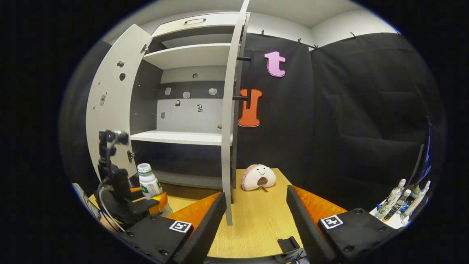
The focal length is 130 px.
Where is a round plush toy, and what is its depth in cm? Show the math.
Position in the image: (259, 176)
Edge pixels: (241, 179), (274, 173)
Span in pixels = sqrt((274 - 241)^2 + (179 - 173)^2) = 34 px
Actual span ≈ 19.9 cm
Distance from the camera = focal length * actual span / span in pixels = 130 * 19.9 / 34 = 76.1 cm
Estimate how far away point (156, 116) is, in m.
0.672
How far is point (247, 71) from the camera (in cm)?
88.3
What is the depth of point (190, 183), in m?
0.515
